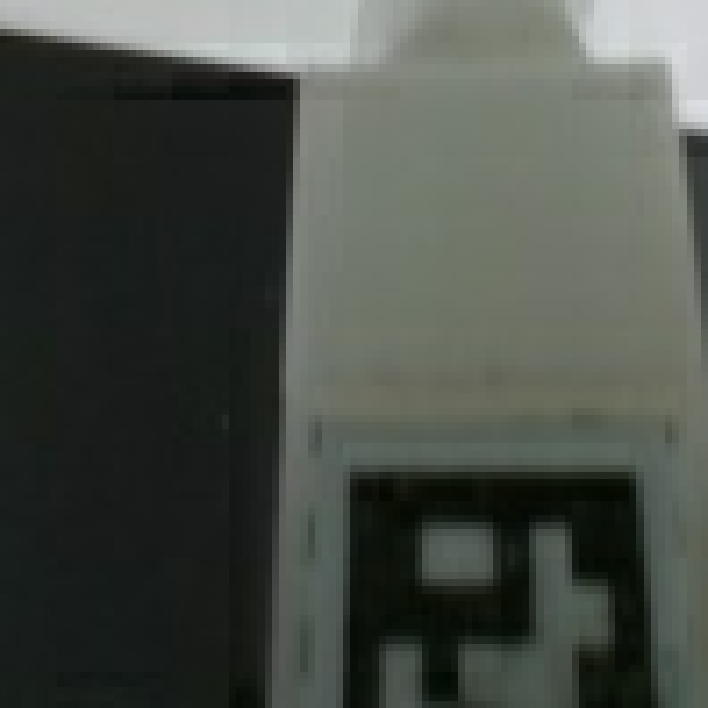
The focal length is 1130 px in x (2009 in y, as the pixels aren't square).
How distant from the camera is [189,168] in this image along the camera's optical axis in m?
0.217

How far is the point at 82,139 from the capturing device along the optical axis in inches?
8.45

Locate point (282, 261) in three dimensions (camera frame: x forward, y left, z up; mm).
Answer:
(227, 14, 11)

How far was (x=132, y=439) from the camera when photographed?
0.820ft

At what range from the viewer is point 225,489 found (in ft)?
0.842

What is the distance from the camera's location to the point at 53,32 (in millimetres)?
168

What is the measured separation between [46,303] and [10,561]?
5.1 cm

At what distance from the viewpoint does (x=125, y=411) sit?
24.6cm

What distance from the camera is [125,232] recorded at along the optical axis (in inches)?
8.82

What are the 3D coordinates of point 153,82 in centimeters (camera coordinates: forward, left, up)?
(20.9, 3.7, 2.8)

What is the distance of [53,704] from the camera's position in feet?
0.964

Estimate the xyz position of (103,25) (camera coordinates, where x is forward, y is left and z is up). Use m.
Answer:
(0.167, 0.037, 0.027)

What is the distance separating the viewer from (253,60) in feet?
0.555
